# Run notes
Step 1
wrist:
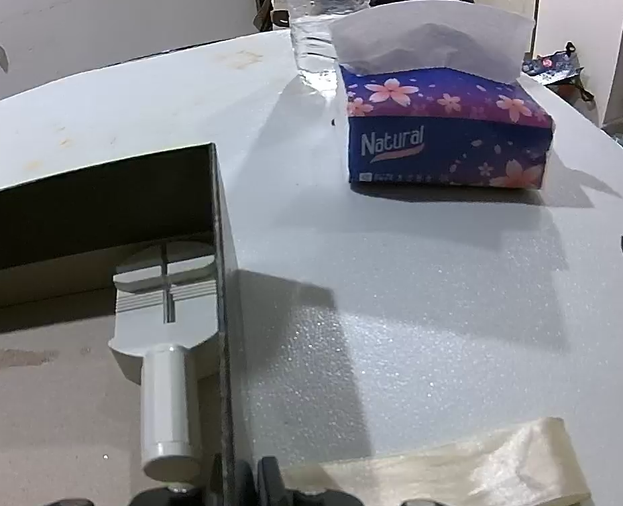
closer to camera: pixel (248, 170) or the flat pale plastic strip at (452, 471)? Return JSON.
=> {"result": "flat pale plastic strip at (452, 471)"}
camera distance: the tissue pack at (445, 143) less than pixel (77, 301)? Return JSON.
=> {"result": false}
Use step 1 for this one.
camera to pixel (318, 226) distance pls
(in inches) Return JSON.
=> {"result_in": 10.1}
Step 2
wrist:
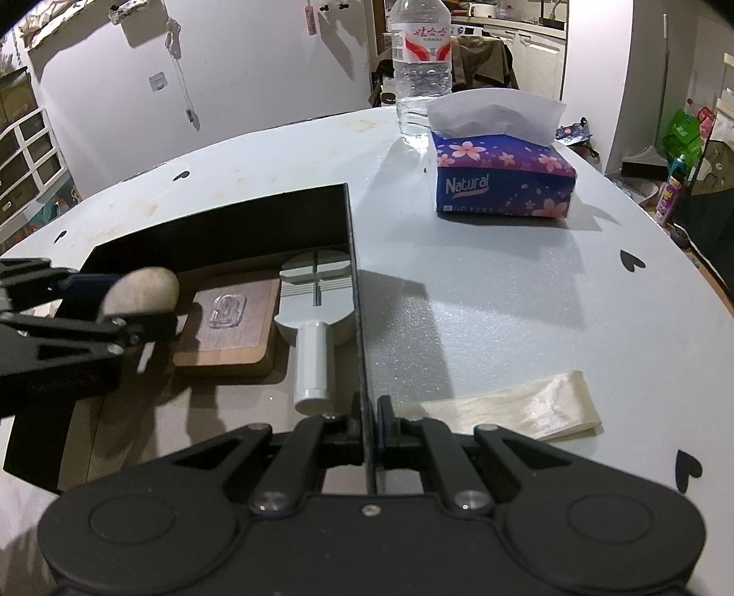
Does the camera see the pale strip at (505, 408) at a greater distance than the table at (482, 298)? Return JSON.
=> {"result": false}
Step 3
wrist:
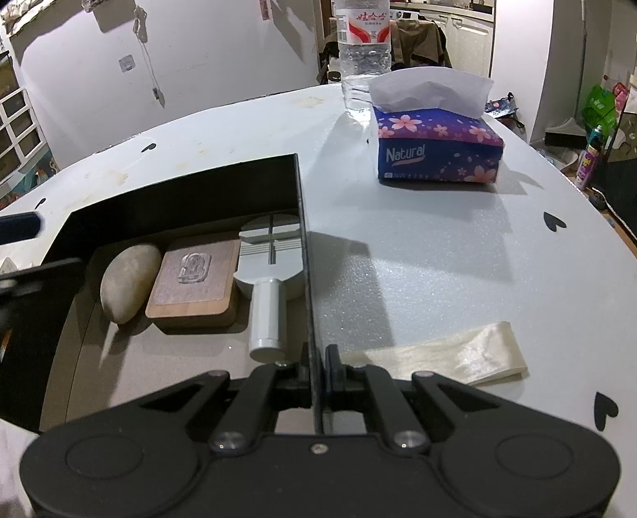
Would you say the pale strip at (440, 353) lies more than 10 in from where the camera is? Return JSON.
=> {"result": false}
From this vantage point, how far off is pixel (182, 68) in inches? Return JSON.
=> {"result_in": 32.4}
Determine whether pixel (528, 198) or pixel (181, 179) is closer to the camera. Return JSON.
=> {"result": "pixel (181, 179)"}
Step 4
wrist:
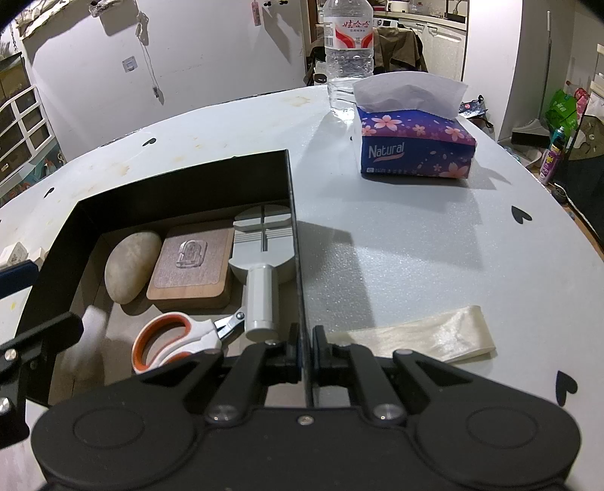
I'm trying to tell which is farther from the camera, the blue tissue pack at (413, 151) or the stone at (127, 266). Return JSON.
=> {"result": "blue tissue pack"}
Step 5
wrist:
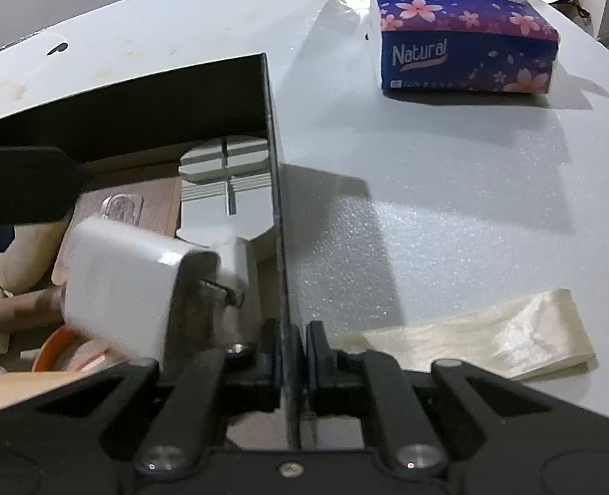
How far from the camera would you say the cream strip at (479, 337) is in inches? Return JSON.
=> {"result_in": 6.2}
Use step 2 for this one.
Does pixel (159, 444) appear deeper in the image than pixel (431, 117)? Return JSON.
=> {"result": false}
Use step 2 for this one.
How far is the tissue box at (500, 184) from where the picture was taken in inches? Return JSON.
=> {"result_in": 9.2}
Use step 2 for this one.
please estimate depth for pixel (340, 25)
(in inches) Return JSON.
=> {"result_in": 28.2}
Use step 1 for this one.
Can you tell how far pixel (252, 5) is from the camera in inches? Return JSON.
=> {"result_in": 39.5}
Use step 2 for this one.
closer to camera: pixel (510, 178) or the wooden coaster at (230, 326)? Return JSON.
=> {"result": "wooden coaster at (230, 326)"}
